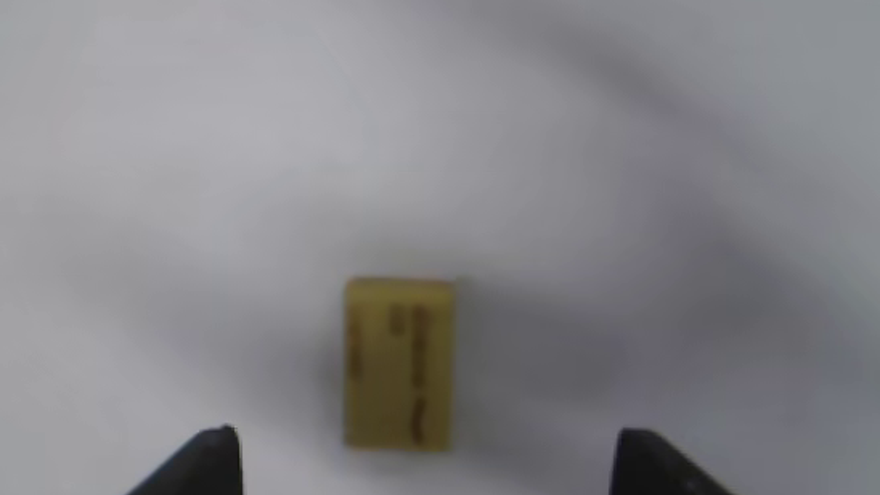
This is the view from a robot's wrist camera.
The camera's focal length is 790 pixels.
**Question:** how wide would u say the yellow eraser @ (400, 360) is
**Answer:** I'd estimate 2.0 centimeters.

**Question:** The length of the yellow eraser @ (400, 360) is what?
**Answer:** 3.3 centimeters or so.

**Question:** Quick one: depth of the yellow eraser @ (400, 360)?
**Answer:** Roughly 14.9 centimeters from the viewpoint.

